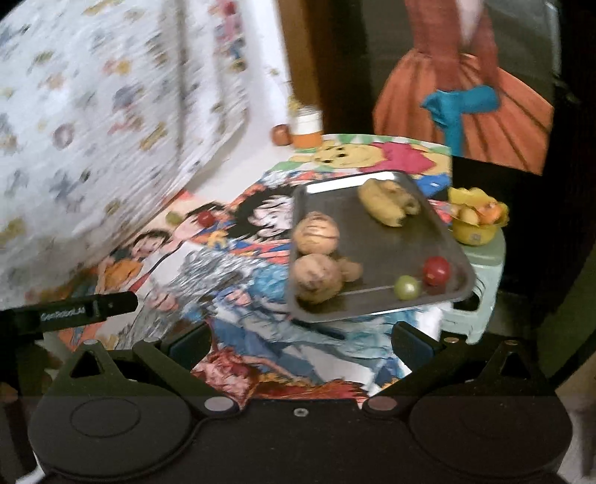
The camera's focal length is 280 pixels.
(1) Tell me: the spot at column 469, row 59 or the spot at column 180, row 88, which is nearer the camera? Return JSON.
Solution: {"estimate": "spot at column 180, row 88"}
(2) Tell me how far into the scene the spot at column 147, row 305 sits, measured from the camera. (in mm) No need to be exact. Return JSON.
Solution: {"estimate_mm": 313}
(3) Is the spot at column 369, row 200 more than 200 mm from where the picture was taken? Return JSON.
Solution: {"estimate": true}
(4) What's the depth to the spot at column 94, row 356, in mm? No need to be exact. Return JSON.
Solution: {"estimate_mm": 66}
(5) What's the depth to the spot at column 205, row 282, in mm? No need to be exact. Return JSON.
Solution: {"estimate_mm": 335}
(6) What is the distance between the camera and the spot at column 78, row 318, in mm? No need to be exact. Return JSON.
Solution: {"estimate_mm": 139}
